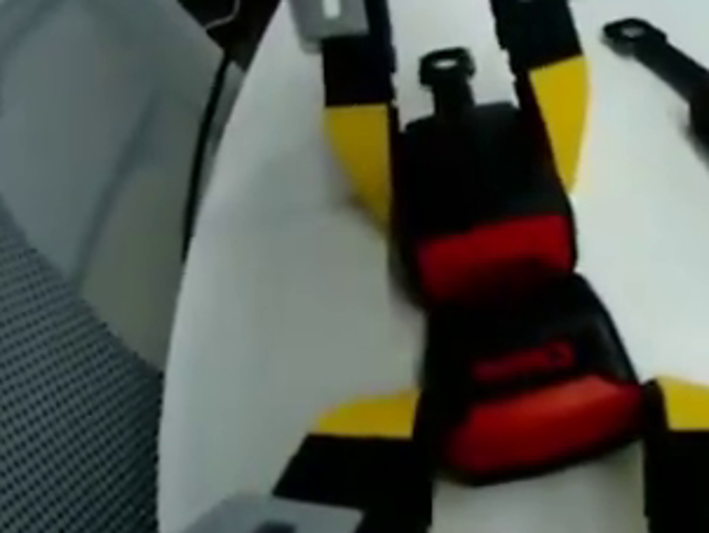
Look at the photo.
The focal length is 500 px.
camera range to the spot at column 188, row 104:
26.9 centimetres
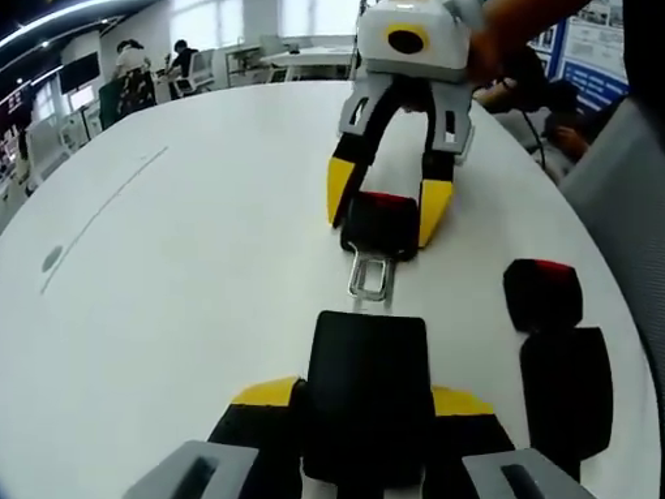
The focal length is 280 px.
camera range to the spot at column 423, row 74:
16.3 centimetres
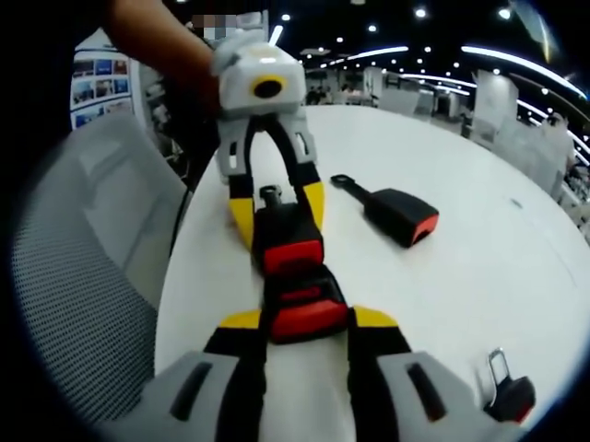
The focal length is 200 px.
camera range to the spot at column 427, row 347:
9.2 centimetres
